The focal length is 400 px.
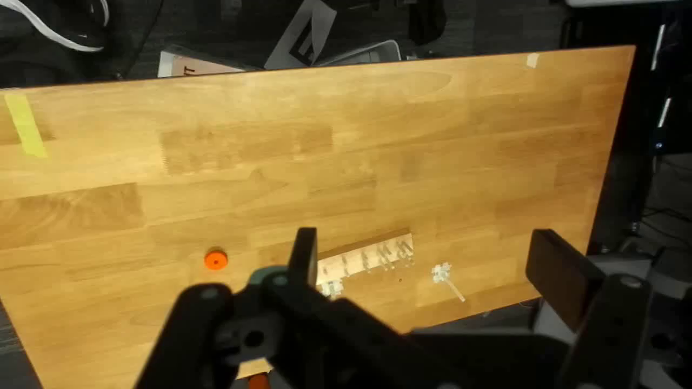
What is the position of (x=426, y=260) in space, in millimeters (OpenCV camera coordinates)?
(170, 138, 854)

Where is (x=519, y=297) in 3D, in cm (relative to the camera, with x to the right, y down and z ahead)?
(43.0, 25.5, 99.6)

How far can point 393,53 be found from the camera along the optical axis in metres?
1.42

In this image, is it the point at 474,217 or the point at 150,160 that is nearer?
the point at 150,160

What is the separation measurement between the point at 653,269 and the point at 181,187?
4.794ft

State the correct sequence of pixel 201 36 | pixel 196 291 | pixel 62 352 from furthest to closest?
pixel 201 36
pixel 62 352
pixel 196 291

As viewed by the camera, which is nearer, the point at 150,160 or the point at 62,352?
the point at 150,160

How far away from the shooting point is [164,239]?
0.66 m

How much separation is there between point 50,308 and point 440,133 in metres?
0.73

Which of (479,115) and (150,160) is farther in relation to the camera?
(479,115)

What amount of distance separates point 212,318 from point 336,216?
647mm

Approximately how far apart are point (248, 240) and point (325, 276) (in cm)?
16.8

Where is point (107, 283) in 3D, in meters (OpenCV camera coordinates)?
(-0.396, 0.144, 0.655)

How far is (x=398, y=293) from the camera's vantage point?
86.4cm

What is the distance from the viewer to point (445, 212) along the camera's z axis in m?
0.82

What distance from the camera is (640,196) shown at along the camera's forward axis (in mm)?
2119

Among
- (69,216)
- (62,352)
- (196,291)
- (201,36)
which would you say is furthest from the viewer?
(201,36)

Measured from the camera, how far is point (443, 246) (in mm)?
855

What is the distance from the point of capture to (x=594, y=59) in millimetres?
797

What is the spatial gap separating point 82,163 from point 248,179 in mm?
237

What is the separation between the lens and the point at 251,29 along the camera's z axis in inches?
53.26

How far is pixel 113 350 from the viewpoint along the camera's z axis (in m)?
0.70

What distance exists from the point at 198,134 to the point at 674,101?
1890 mm
